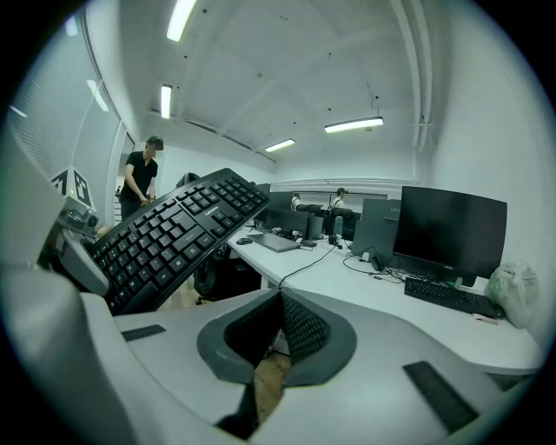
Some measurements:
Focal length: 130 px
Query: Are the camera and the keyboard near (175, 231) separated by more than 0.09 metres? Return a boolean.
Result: True
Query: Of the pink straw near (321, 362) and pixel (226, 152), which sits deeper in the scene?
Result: This image doesn't seem to have a pink straw in it.
